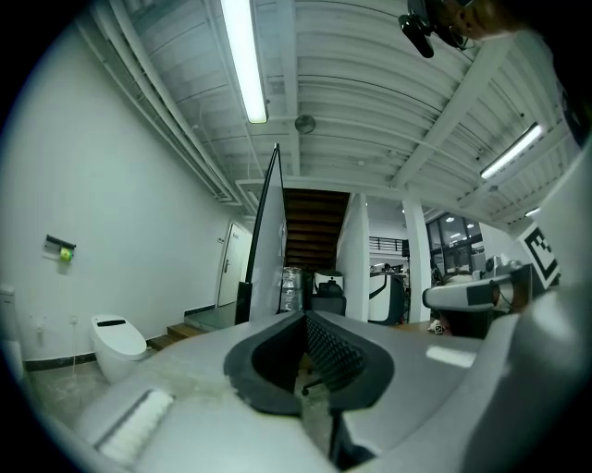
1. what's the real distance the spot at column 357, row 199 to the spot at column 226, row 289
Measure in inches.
about 135.2 inches
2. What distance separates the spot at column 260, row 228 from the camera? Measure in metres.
about 0.419 metres
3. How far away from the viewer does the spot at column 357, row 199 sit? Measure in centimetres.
about 226.5 centimetres
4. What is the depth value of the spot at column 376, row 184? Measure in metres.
about 2.005 metres
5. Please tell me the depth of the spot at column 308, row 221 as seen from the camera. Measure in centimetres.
about 288.7 centimetres
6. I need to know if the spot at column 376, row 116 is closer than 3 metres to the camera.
yep
